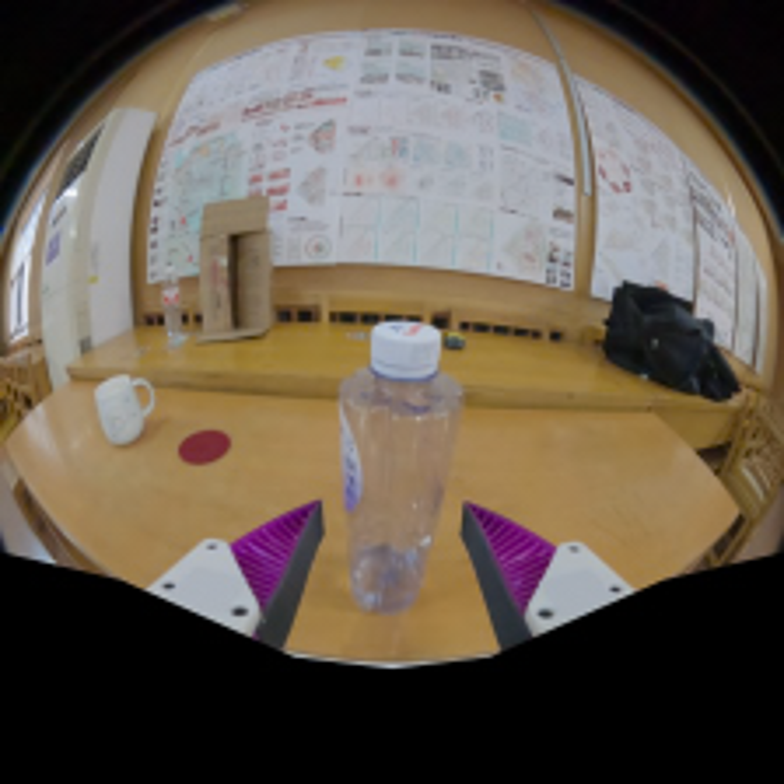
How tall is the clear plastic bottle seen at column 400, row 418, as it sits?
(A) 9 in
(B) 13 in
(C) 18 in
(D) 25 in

A

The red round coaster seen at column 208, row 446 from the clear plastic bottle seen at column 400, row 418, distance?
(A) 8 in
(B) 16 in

B

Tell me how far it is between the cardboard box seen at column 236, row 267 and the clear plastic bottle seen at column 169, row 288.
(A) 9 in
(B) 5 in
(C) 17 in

A

